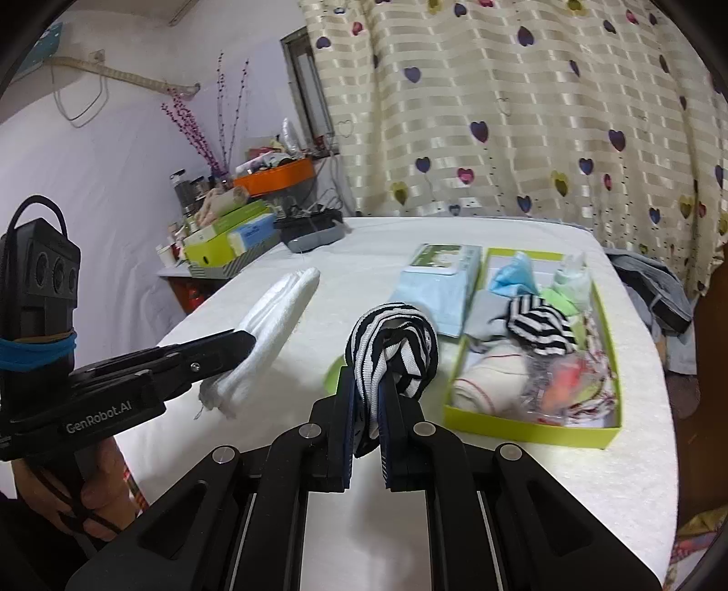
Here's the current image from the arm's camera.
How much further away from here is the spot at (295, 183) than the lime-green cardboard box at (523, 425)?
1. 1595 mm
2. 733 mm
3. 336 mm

2

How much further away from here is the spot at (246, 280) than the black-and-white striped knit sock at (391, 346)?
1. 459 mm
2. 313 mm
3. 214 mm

1

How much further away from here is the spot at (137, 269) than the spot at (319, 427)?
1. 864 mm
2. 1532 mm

1

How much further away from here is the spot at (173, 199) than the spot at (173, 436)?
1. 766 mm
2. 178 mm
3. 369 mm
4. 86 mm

1

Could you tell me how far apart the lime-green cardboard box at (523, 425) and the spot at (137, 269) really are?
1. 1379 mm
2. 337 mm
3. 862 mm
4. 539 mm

1

